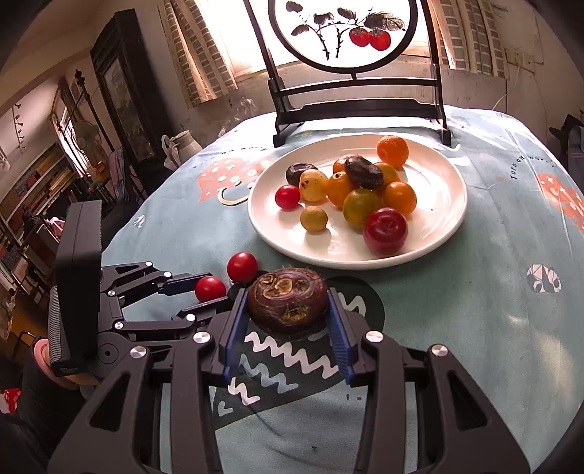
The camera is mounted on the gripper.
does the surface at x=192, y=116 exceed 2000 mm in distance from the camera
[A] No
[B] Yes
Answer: A
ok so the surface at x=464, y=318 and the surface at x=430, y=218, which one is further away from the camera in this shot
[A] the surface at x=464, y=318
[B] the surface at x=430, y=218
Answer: B
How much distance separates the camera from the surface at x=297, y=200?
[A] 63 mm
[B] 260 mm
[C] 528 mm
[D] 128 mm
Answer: B
